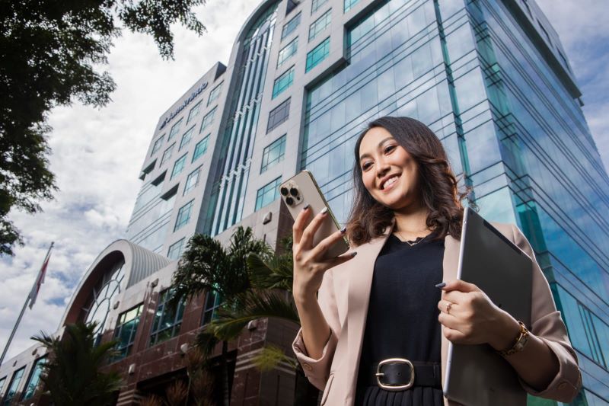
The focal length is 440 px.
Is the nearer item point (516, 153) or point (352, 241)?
point (352, 241)

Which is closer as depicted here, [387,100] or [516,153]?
[516,153]

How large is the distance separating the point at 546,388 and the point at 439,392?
1.15 feet

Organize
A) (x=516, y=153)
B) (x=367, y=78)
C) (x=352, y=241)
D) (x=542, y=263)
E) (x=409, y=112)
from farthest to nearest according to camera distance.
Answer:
(x=367, y=78) > (x=409, y=112) > (x=516, y=153) > (x=542, y=263) > (x=352, y=241)

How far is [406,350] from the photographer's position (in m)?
1.52

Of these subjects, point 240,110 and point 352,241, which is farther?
point 240,110

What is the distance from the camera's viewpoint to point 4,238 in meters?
14.2

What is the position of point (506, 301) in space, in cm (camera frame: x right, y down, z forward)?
(68, 33, 148)

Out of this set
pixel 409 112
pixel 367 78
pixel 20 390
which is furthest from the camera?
pixel 20 390

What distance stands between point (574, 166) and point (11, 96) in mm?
20597

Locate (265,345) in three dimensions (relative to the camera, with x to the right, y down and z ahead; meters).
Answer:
(-1.02, 3.69, 11.48)

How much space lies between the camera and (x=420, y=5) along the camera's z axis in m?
20.5

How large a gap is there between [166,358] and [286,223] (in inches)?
241

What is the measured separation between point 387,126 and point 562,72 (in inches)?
1127

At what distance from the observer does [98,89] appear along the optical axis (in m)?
11.6

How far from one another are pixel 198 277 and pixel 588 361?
10.4 m

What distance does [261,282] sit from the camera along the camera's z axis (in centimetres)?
838

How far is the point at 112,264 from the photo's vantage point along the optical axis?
2428 cm

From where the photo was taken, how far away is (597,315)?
44.7 ft

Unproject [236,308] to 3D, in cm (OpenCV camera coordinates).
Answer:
(-132, 205, 859)

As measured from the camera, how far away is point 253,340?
12.0 meters

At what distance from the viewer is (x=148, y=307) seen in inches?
707

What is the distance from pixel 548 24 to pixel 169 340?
95.5 ft
